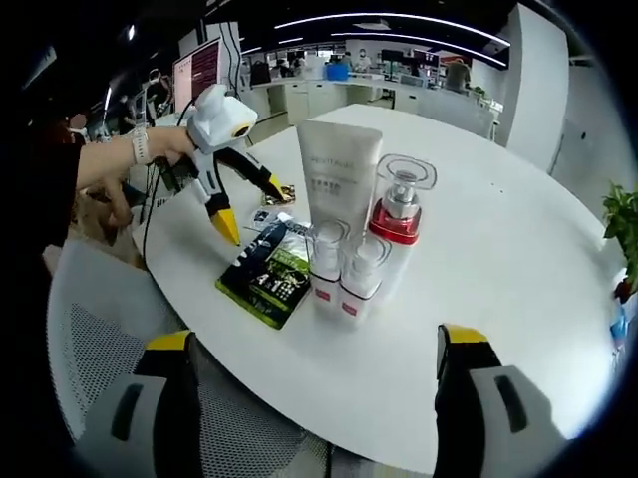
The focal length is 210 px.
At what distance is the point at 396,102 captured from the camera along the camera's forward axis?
5.793 ft

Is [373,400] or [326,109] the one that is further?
[326,109]

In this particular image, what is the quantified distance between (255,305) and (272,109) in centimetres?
393.1

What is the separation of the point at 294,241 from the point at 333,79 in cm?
276.1

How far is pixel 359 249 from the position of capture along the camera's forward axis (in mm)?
136

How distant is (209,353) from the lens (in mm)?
194

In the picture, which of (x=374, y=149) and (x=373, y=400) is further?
(x=373, y=400)

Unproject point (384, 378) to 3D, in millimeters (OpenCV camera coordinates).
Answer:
(67, 140, 168)

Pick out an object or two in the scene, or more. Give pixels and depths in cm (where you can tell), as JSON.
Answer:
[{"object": "clear-capped red bottle", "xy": [399, 214]}, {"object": "white tube", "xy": [337, 189], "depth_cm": 14.4}, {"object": "round white table", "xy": [518, 259]}]

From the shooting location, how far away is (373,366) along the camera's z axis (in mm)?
179

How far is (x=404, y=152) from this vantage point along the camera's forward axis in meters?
0.498

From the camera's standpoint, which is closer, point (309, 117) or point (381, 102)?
point (309, 117)

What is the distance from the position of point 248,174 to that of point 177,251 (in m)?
0.180

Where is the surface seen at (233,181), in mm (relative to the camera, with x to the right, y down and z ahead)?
(-189, -130, 438)

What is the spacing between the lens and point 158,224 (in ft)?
1.183

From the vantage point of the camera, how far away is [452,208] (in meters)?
0.336

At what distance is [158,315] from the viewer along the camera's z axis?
0.737 ft

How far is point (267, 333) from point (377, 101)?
4990mm
